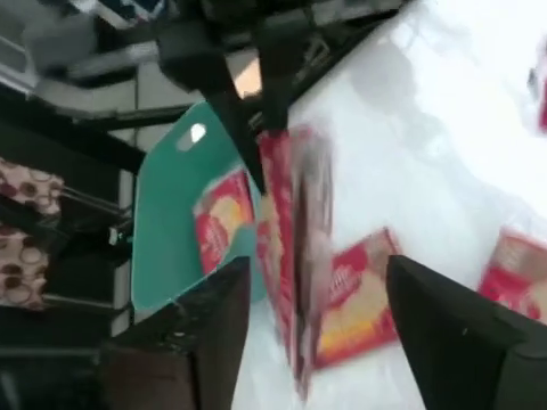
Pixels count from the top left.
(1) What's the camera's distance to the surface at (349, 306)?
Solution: 371 millimetres
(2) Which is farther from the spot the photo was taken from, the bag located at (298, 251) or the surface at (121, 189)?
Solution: the surface at (121, 189)
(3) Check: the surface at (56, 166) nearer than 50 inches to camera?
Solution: nope
